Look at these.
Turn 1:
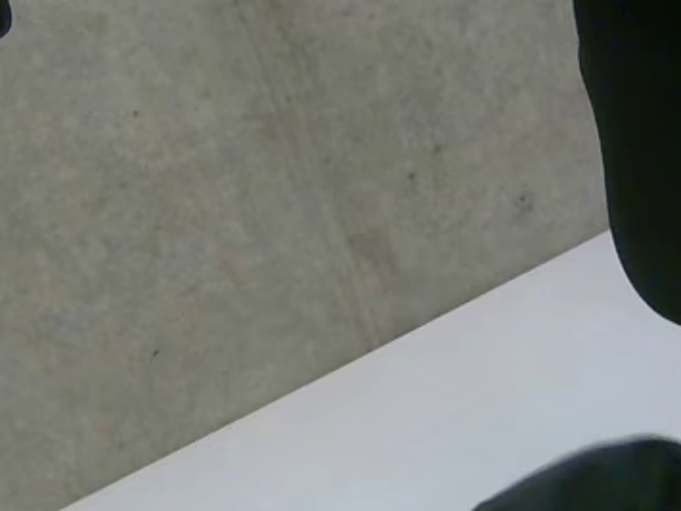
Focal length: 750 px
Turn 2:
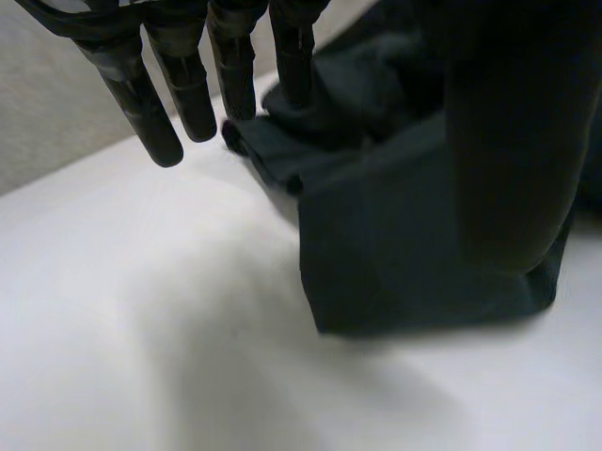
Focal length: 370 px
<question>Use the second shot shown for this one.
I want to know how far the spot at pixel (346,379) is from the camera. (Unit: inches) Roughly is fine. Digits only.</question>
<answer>10</answer>
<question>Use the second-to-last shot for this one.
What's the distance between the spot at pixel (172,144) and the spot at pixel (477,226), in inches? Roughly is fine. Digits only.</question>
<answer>13</answer>
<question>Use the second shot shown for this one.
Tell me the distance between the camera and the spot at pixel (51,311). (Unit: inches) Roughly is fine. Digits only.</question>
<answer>13</answer>
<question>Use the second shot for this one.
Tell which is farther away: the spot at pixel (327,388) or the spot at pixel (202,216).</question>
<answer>spot at pixel (202,216)</answer>
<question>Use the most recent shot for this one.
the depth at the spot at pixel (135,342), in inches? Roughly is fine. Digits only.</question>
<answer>11</answer>
